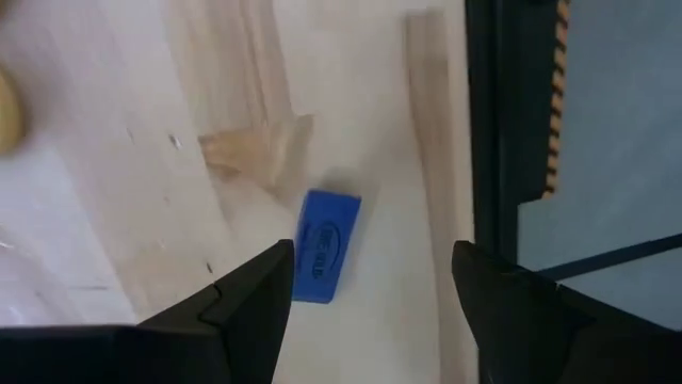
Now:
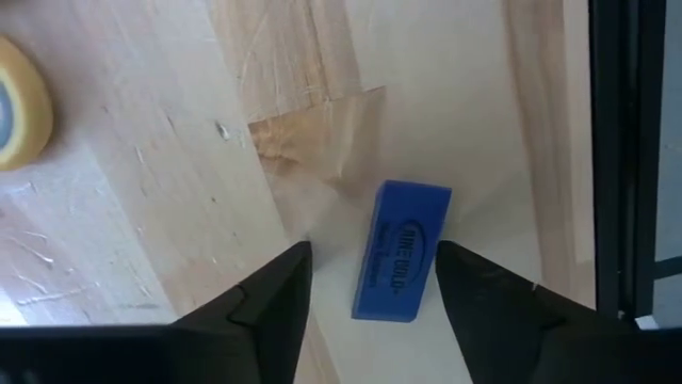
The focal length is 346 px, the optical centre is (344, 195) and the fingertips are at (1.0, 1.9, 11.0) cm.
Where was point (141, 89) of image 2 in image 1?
[104, 102]
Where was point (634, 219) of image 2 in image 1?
[502, 223]
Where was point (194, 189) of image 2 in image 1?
[148, 189]
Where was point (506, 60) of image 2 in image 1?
[407, 104]
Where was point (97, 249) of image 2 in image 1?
[54, 238]
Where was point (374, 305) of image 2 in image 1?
[300, 289]
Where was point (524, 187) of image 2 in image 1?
[420, 197]
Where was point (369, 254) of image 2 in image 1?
[296, 248]
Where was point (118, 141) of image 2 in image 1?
[81, 146]
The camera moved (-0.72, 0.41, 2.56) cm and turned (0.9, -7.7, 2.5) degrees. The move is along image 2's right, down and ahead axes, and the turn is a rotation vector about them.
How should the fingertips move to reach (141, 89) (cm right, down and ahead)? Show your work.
In image 1: (104, 102)
Lens distortion: small
Without the rotation = (104, 102) rotated by (-0.9, 7.7, -2.5) degrees = (165, 124)
Disparity in y = 124 - 89 = 35 px
Pixels from centre = 124 - 195 = -71 px
Depth = (focal length × move down - pixels from centre × move ahead) / disparity = (346 × 0.41 - (-71) × 2.56) / 35 = (141.86 - (-181.76)) / 35 = 323.62 / 35 = 9.2 cm
Right of the camera = (x - centre x) × depth / focal length = (141 - 344) × 9.2 / 346 = -5.4 cm
Down from the camera = (y - centre y) × depth / focal length = (89 - 195) × 9.2 / 346 = -2.8 cm
From the fingertips = (right, down, depth) - fingertips = (-5.4, -2.8, 9.2) - (1.0, 1.9, 11.0) = (-6.4, -4.7, -1.8) cm
Between the fingers? no
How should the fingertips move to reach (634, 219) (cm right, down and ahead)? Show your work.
In image 1: (502, 223)
Lens distortion: small
Without the rotation = (502, 223) rotated by (-0.9, 7.7, -2.5) degrees = (564, 222)
Disparity in x = 564 - 634 = -70 px
Pixels from centre = 564 - 344 = 220 px
Depth = (focal length × move right - pixels from centre × move ahead) / disparity = (346 × (-0.72) - 220 × 2.56) / (-70) = (-249.12 - 563.2) / (-70) = -812.32 / (-70) = 11.6 cm
Right of the camera ≈ 9.9 cm
Down from the camera ≈ 0.8 cm
From the fingertips = (right, down, depth) - fingertips = (9.9, 0.8, 11.6) - (1.0, 1.9, 11.0) = (8.9, -1.1, 0.6) cm
Between the fingers? no
